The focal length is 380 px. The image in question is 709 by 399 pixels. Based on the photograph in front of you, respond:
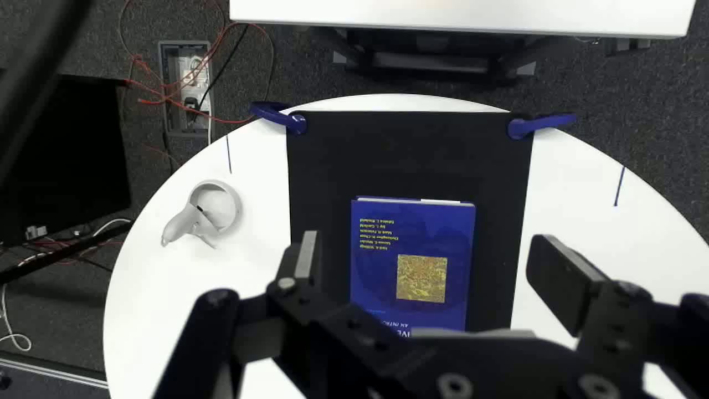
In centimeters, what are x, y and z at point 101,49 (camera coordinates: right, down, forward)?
(-94.4, -57.2, 144.7)

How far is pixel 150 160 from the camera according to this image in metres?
1.500

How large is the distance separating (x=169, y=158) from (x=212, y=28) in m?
0.516

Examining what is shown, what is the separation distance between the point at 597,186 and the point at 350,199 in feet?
1.187

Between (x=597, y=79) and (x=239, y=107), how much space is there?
1192 mm

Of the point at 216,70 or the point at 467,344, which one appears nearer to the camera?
the point at 467,344

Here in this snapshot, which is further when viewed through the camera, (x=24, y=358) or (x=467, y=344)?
(x=24, y=358)

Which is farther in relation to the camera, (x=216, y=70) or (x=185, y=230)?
(x=216, y=70)

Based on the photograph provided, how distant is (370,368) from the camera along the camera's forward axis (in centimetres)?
7.7

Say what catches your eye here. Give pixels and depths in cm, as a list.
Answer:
- white controller [216,208]: 66.9 cm
- black mat [399,155]: 58.5 cm

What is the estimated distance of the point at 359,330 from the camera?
0.089 metres

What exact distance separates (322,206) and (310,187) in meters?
0.038

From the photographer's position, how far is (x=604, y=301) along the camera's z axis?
0.105 m

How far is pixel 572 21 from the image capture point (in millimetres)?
420

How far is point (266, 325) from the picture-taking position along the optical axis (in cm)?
10.8

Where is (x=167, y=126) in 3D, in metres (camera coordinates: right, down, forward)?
(-0.697, -0.278, 1.459)

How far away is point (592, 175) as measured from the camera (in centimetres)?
54.1

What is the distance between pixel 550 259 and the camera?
14.4 centimetres
